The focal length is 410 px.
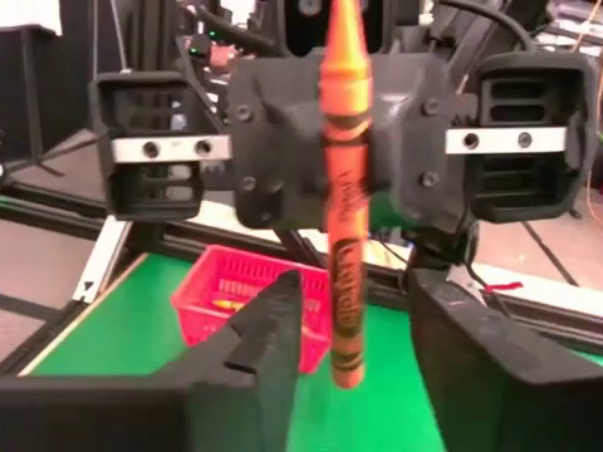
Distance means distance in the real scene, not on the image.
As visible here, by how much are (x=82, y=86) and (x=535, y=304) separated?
3.15m

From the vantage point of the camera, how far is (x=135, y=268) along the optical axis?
494 millimetres

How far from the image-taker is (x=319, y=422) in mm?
346

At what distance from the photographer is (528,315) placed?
53.2cm

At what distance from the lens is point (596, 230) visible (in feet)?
11.51

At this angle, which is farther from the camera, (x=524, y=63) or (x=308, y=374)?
(x=308, y=374)

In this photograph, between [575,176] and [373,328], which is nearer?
[575,176]

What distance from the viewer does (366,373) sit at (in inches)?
16.26

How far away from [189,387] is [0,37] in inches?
115.71

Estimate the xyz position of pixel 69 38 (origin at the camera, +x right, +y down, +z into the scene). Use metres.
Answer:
(-1.469, -1.195, 2.659)

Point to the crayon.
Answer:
(343,188)

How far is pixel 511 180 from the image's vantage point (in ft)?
0.53

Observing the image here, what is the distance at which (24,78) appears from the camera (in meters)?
2.47

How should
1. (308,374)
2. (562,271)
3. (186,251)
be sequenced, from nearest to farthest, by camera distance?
(308,374) → (186,251) → (562,271)

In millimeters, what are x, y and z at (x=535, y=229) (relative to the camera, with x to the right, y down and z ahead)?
(1931, 26, 3249)

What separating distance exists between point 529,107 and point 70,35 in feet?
10.42

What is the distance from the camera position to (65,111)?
281.3 centimetres

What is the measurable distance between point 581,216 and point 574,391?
4587mm
